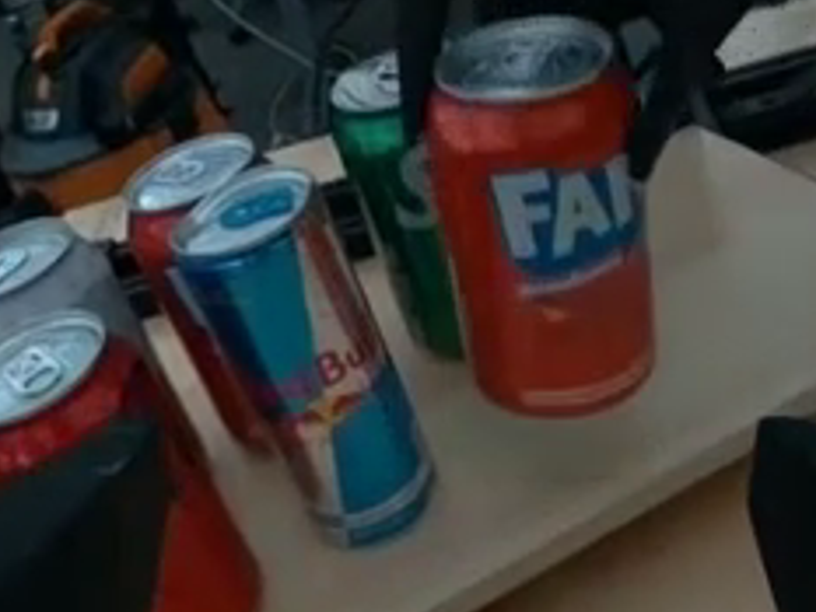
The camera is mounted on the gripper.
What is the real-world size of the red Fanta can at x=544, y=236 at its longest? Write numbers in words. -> one hundred twenty-seven millimetres
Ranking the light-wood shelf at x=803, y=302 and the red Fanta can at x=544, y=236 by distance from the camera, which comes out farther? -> the light-wood shelf
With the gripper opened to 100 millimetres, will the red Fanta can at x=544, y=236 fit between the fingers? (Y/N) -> Y
